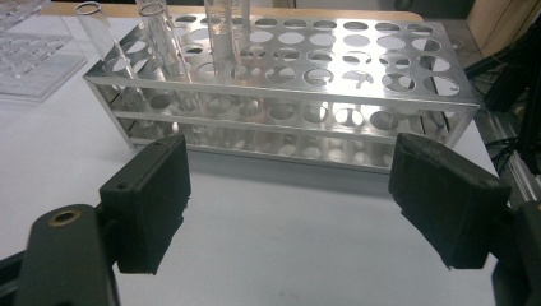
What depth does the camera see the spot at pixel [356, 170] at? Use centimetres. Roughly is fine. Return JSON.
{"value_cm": 21}
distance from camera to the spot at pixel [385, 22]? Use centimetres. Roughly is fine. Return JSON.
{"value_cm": 21}
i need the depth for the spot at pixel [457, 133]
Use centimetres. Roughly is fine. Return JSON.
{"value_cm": 16}
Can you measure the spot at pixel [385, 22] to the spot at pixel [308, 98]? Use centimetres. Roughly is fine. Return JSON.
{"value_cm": 11}
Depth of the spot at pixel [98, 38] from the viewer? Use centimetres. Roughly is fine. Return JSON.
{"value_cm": 17}
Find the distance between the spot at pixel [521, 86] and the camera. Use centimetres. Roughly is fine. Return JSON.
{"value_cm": 118}
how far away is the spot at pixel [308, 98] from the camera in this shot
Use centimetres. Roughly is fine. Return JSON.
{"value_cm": 17}
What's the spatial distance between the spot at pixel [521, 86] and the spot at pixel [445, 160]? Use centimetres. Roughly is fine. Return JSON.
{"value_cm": 153}
